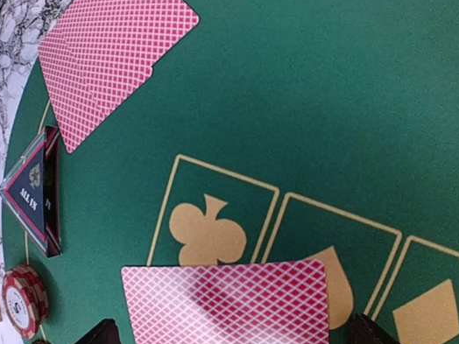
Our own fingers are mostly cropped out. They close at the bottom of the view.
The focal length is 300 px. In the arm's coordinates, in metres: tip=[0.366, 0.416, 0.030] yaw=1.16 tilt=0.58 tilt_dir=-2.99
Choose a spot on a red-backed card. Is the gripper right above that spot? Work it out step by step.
Red-backed card: at (237, 331)
Where the gripper would land: (247, 321)
Gap right in the picture ≈ -0.004 m
Gap up in the picture ≈ -0.005 m
Picture right, in the arm's axes = (cos(yaw), sin(yaw)) = (cos(1.16), sin(1.16)) = (0.399, 0.917)
Picture up, in the arm's axes = (-sin(yaw), cos(yaw)) = (-0.917, 0.399)
Move = gap right × picture right + gap up × picture up = -0.004 × (0.399, 0.917) + (-0.005) × (-0.917, 0.399) = (0.003, -0.006) m
Goal = tip + move = (0.366, 0.416) + (0.003, -0.006) = (0.369, 0.410) m
Length of the move = √(0.003² + (-0.006)²) = 0.007 m
Lined up (within 0.02 m)? 0.007 < 0.02, so yes
